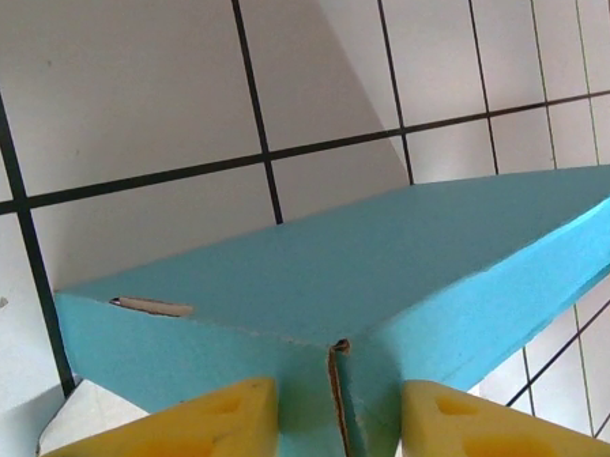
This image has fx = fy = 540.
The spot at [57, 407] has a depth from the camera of 17.8 centimeters.
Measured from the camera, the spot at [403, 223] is 18.1 centimeters away.
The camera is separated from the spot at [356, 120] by 27.6 centimeters.
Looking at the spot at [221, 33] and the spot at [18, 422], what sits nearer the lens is the spot at [18, 422].
